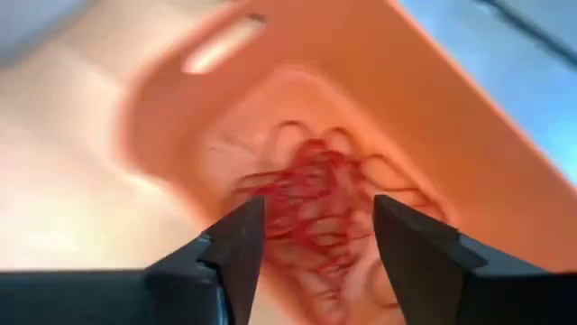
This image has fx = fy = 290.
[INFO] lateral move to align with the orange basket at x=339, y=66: right 25 millimetres
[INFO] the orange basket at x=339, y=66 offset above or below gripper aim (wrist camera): up 46 millimetres
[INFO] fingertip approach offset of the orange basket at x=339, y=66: 116 millimetres
